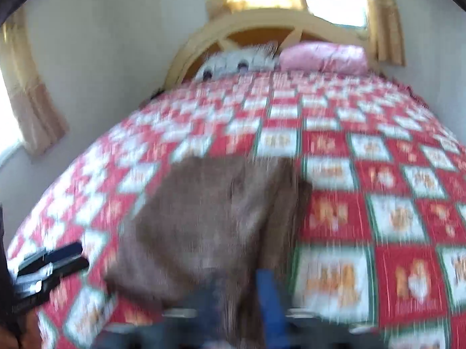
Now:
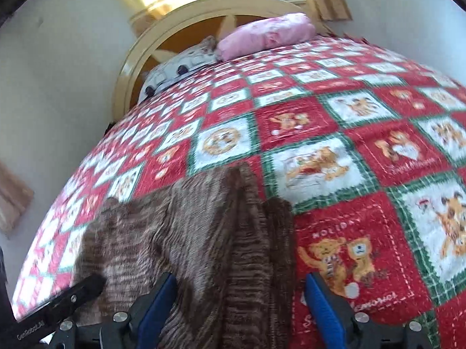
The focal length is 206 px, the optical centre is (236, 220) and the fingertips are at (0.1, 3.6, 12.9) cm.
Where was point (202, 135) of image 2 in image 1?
[264, 133]
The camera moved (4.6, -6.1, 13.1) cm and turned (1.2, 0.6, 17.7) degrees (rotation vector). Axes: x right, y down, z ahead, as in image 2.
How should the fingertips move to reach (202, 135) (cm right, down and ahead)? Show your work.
Same point in image 1: (264, 133)
Lens distortion: small
With the camera's turn undone = (264, 133) rotated by (-1.2, -0.6, -17.7) degrees = (235, 134)
Parallax in x = 235 − 202 = 33 px
Pixels from centre = 235 − 236 = -1 px
Depth = (focal length × move right − pixels from centre × move ahead) / parallax = (206 × 4.6 − (-1) × 13.1) / 33 = (947.6 − (-13.1)) / 33 = 960.7 / 33 = 29.1 cm
Right of the camera ≈ -5.2 cm
Down from the camera ≈ -13.0 cm
From the fingertips = (right, down, depth) − fingertips = (-5.2, -13.0, 29.1) − (0.1, 3.6, 12.9) = (-5.3, -16.6, 16.2) cm
Is that point where the fingertips would close? no
